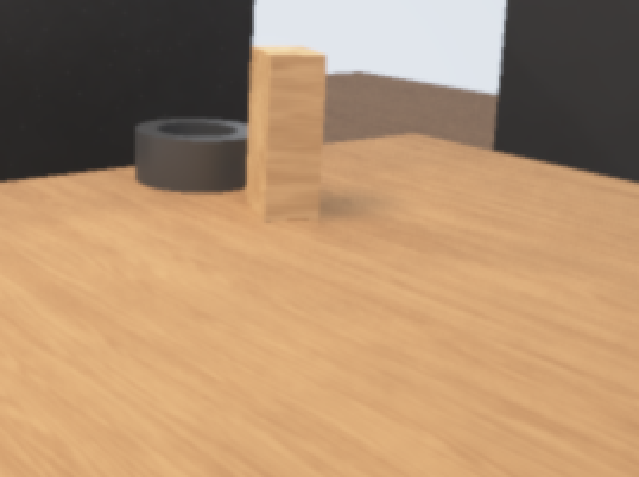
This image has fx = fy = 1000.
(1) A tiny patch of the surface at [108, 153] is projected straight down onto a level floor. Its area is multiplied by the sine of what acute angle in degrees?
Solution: 0°
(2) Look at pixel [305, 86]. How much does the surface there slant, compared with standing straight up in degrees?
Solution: 0°
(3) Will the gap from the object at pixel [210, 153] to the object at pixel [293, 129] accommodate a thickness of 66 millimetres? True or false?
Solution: False
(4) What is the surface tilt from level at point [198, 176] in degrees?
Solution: 90°
